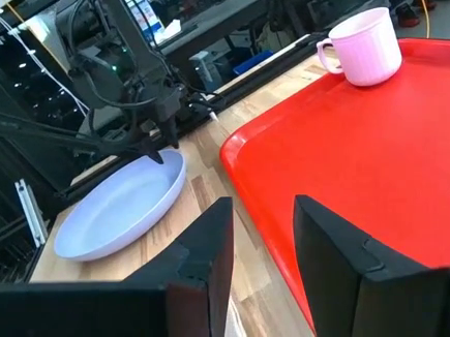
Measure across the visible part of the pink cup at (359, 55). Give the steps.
True span ≈ 11.0 cm
Edge pixels: (349, 18), (368, 85)
Apparent span = √((368 - 349)² + (85 - 18)²) = 70 px
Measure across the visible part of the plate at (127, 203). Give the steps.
True span ≈ 24.2 cm
Edge pixels: (59, 255), (184, 161)
Apparent span = √((184 - 59)² + (255 - 161)²) = 156 px
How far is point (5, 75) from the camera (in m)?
3.548
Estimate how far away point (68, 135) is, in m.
0.767
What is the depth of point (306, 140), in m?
0.476
